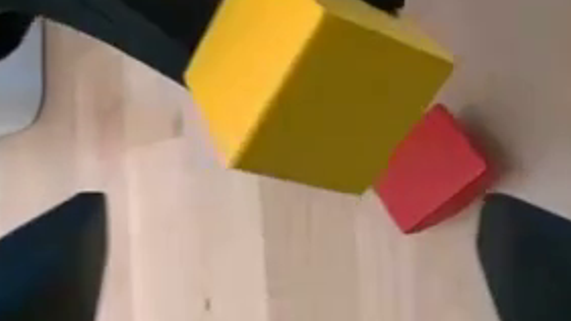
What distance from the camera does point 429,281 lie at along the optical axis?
25.0 cm

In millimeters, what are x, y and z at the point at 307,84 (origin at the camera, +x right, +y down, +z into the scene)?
(3, -12, 100)

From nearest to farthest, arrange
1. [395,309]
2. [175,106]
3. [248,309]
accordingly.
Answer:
[395,309] < [248,309] < [175,106]

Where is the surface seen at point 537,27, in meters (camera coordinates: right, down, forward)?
(0.085, -0.045, 0.228)

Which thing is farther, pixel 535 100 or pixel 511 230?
pixel 535 100

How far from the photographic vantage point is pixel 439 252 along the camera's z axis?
0.813 feet

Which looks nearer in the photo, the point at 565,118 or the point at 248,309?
the point at 565,118

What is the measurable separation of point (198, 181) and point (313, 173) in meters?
0.218

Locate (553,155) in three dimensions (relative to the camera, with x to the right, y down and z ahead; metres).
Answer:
(0.088, -0.002, 0.224)

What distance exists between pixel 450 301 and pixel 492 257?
146 millimetres

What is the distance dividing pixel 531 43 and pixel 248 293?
0.522 feet

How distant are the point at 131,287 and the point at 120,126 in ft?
0.289

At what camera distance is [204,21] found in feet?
0.454

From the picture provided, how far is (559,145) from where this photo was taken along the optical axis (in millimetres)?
224

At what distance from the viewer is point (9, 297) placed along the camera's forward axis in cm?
7.1

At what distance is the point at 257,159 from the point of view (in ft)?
0.348

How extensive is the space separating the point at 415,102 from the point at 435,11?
6.06 inches

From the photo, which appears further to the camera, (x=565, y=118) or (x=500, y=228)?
(x=565, y=118)

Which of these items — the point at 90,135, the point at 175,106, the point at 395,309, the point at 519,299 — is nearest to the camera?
the point at 519,299

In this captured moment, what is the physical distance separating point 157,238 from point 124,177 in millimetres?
42

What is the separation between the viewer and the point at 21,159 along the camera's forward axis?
1.401 feet

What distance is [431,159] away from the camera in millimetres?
228

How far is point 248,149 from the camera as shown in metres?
0.104
